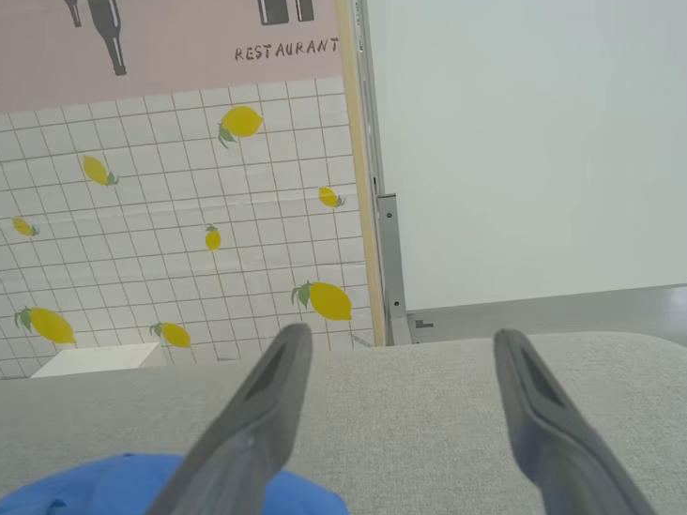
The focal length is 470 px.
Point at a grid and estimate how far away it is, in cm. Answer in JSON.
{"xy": [116, 266], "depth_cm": 92.1}
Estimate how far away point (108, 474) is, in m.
0.197
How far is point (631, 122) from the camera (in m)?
0.976
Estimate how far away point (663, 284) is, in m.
1.132
